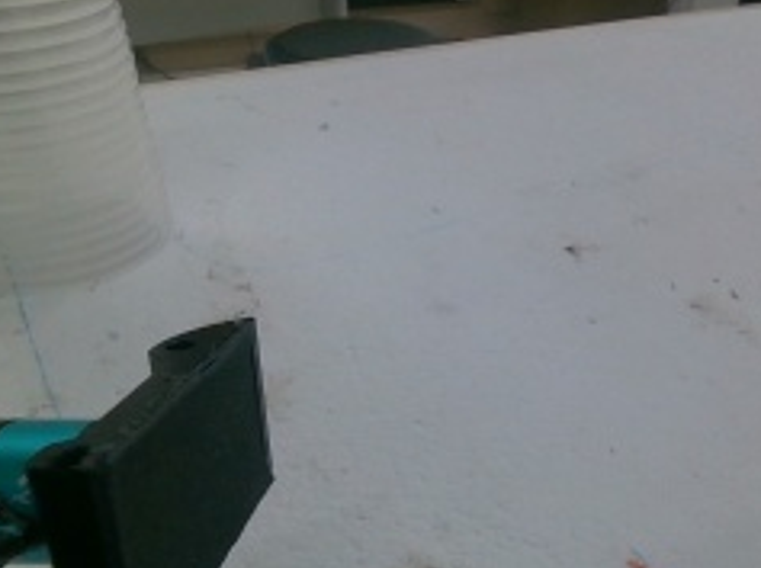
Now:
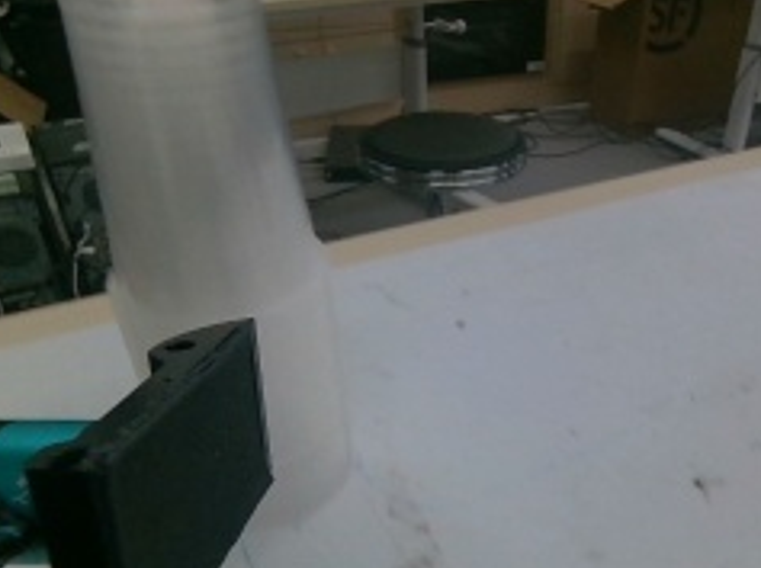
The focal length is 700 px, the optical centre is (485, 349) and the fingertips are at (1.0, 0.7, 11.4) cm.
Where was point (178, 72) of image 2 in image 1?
out of view
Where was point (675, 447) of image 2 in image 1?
[551, 220]
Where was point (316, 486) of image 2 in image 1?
[122, 251]
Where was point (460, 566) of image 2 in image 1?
[282, 317]
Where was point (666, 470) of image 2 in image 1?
[537, 238]
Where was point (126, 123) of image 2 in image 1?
out of view
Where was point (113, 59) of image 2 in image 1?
out of view
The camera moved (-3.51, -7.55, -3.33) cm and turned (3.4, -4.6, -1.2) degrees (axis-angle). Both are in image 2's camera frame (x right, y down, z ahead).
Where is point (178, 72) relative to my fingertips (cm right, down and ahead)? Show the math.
Match in image 1: out of view, so can't triangulate
Depth ≈ 17.5 cm
Right of the camera = (x - centre x) * depth / focal length = (178 - 485) * 17.5 / 700 = -7.7 cm
Down from the camera = (y - centre y) * depth / focal length = (72 - 349) * 17.5 / 700 = -6.9 cm
From the fingertips = (right, down, depth) - fingertips = (-7.7, -6.9, 17.5) - (1.0, 0.7, 11.4) = (-8.7, -7.6, 6.1) cm
If I closed now, would that point be between the fingertips? no
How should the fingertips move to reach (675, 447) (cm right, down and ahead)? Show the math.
Match in image 1: (551, 220)
Lens distortion: small
Corrected for the turn = (551, 220) rotated by (-3.4, 4.6, 1.2) degrees = (610, 263)
Disparity in y = 263 - 447 = -184 px
Pixels from centre = 263 - 349 = -86 px
Depth = (focal length * move down - pixels from centre * move ahead) / disparity = (700 * (-7.55) - (-86) * (-3.33)) / (-184) = (-5285 - 286.38) / (-184) = -5571.38 / (-184) = 30.3 cm
Right of the camera = (x - centre x) * depth / focal length = (675 - 485) * 30.3 / 700 = 8.2 cm
Down from the camera = (y - centre y) * depth / focal length = (447 - 349) * 30.3 / 700 = 4.2 cm
From the fingertips = (right, down, depth) - fingertips = (8.2, 4.2, 30.3) - (1.0, 0.7, 11.4) = (7.2, 3.5, 18.9) cm
If I closed now, would that point be between the fingertips? no
